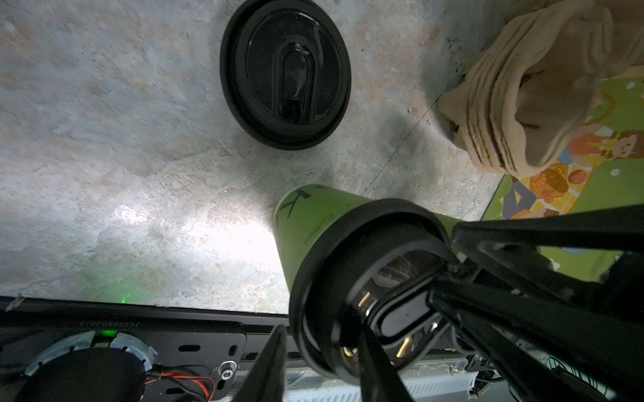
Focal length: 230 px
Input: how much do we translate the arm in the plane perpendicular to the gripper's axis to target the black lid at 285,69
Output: left by 0.7in, then up by 3.8in
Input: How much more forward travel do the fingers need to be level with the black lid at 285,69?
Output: 3.8in
